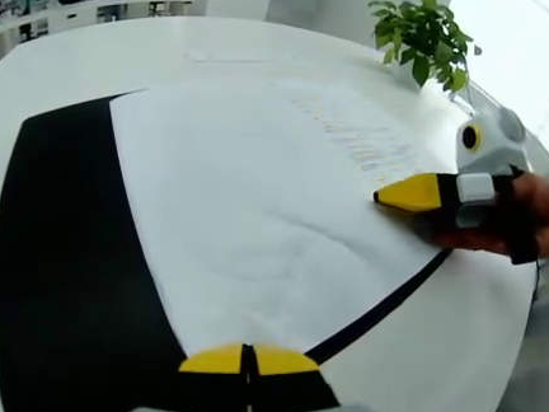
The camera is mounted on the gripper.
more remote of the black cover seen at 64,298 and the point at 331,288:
The point at 331,288
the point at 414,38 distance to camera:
63.1 cm
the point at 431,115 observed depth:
56.2 cm
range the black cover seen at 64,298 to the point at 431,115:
73.9 cm
